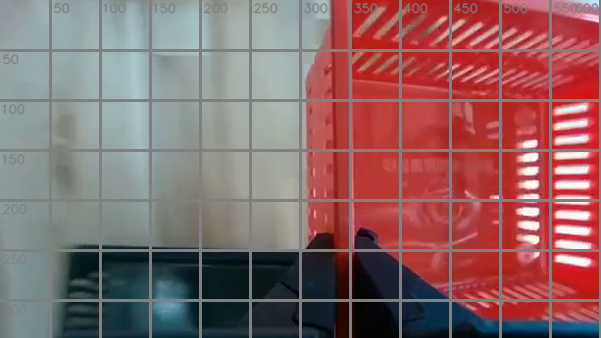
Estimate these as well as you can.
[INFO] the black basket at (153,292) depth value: 0.25 m
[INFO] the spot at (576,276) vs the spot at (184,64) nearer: the spot at (576,276)
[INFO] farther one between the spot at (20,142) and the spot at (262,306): the spot at (20,142)
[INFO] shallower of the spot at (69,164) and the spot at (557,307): the spot at (557,307)
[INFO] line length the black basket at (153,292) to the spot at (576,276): 0.25 m
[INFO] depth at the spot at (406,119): 0.19 m
